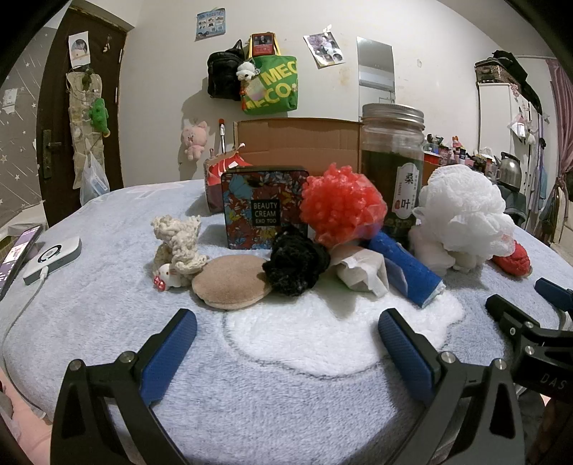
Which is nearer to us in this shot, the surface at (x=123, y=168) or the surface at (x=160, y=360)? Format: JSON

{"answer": "surface at (x=160, y=360)"}

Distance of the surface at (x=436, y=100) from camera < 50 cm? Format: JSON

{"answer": false}

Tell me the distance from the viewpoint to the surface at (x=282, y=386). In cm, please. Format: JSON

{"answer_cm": 7.7}

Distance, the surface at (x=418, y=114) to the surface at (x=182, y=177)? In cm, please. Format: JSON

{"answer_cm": 152.5}

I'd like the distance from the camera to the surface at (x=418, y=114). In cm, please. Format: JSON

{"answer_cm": 12.7}

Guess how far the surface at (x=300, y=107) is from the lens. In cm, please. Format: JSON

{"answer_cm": 120.0}

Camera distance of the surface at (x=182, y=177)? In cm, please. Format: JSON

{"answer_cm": 134.5}

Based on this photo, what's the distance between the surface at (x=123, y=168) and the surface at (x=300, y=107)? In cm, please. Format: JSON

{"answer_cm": 135.9}

